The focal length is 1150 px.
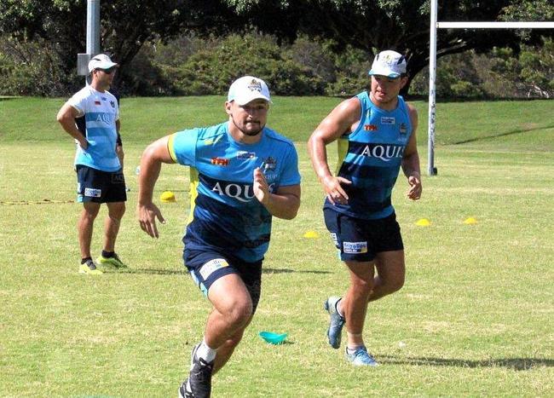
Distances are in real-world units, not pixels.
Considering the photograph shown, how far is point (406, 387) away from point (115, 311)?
119 inches

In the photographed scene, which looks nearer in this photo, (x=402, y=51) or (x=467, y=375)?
(x=467, y=375)

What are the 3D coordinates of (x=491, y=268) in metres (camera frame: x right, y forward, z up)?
(2.14, 11.49, -0.69)

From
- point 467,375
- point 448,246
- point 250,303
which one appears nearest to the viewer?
point 250,303

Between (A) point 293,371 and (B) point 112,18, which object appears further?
(B) point 112,18

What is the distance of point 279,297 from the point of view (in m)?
9.69

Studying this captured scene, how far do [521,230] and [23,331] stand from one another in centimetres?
824

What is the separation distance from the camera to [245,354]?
7.41 metres

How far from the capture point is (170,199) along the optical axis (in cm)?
1820

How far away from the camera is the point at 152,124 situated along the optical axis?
4362 cm

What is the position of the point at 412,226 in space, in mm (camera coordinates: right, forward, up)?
(1775, 15055, -356)

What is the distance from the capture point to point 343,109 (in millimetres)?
7227

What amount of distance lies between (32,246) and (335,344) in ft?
19.5

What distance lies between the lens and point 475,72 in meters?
74.5

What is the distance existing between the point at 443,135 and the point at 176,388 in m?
34.3

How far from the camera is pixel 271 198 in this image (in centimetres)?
568

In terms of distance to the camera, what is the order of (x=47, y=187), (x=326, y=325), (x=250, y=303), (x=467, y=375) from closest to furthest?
(x=250, y=303)
(x=467, y=375)
(x=326, y=325)
(x=47, y=187)

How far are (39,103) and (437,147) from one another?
18662 mm

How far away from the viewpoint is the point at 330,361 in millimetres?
7297

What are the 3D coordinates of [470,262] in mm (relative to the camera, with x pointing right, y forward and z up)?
(1988, 11820, -655)

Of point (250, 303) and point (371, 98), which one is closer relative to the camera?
point (250, 303)

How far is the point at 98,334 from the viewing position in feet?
26.2

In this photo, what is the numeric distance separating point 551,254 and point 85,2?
3746cm
